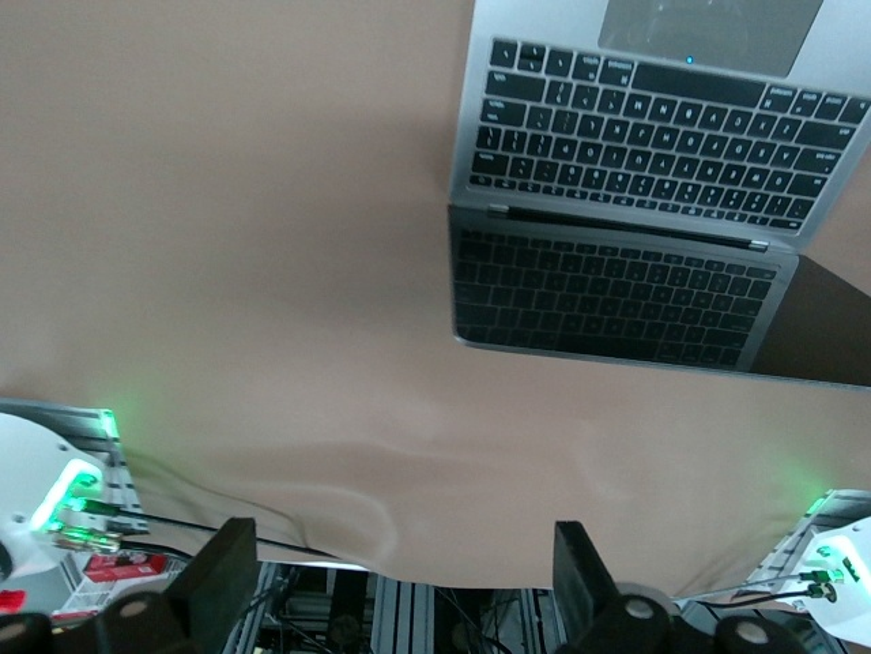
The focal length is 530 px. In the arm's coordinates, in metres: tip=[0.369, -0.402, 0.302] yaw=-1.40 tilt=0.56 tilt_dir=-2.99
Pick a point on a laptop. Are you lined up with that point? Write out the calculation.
Laptop: pixel (658, 150)
Spot straight below the gripper: (427, 177)
Gap right in the picture: about 0.173 m
Gap up in the picture: about 0.018 m
Picture right, in the arm's axes = (cos(yaw), sin(yaw)) = (cos(-1.40), sin(-1.40)) = (0.170, -0.985)
Picture up, in the arm's axes = (-sin(yaw), cos(yaw)) = (0.985, 0.170)
Move = gap right * picture right + gap up * picture up = 0.173 * (0.170, -0.985) + 0.018 * (0.985, 0.170) = (0.047, -0.167) m
Goal = tip + move = (0.369, -0.402) + (0.047, -0.167) = (0.416, -0.569) m
Length of the move = sqrt(0.047^2 + (-0.167)^2) = 0.173 m
Lined up (within 0.02 m)? 0.173 >= 0.02, so no
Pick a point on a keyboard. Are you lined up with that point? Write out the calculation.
Keyboard: pixel (576, 126)
Spot straight below the gripper: (427, 177)
Gap right in the picture: about 0.109 m
Gap up in the picture: about 0.037 m
Picture right, in the arm's axes = (cos(yaw), sin(yaw)) = (cos(-1.40), sin(-1.40)) = (0.170, -0.985)
Picture up, in the arm's axes = (-sin(yaw), cos(yaw)) = (0.985, 0.170)
Move = gap right * picture right + gap up * picture up = 0.109 * (0.170, -0.985) + 0.037 * (0.985, 0.170) = (0.055, -0.101) m
Goal = tip + move = (0.369, -0.402) + (0.055, -0.101) = (0.424, -0.503) m
Length of the move = sqrt(0.055^2 + (-0.101)^2) = 0.115 m
Lined up (within 0.02 m)? 0.115 >= 0.02, so no
